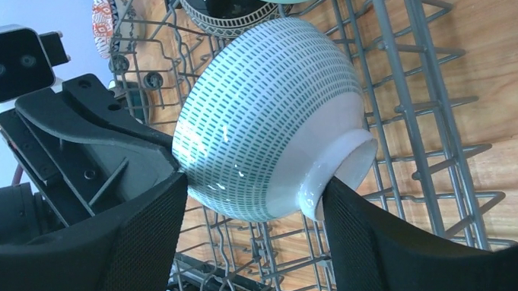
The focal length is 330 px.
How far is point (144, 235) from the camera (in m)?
0.098
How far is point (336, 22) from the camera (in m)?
0.275
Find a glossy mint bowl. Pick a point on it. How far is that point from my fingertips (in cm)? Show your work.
Where the fingertips would meet: at (253, 179), depth ≈ 14.9 cm
Glossy mint bowl: at (271, 134), depth ≈ 12.5 cm
Forward = object depth − fingertip depth = 12.5 − 14.9 = -2.4 cm
Right of the fingertips ≈ 0.8 cm
Down from the fingertips ≈ -2.0 cm
Distance = √(forward² + right² + down²) = √((-2.4)² + 0.8² + (-2.0)²) = 3.2 cm
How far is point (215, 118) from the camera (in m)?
0.128
